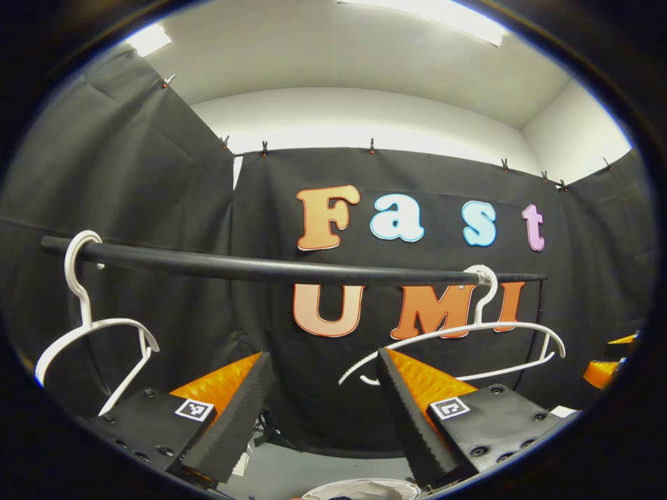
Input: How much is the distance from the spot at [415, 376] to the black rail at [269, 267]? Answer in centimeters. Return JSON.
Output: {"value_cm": 12}
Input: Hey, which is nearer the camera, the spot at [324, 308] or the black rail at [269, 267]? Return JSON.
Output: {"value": "black rail at [269, 267]"}
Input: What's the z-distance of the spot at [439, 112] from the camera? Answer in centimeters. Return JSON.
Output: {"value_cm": 130}
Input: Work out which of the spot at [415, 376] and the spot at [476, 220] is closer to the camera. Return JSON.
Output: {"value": "spot at [415, 376]"}
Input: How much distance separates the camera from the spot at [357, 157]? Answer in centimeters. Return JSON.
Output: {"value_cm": 106}
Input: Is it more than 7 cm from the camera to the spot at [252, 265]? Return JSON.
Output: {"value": true}
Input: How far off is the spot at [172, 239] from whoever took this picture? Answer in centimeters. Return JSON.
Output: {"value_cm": 60}
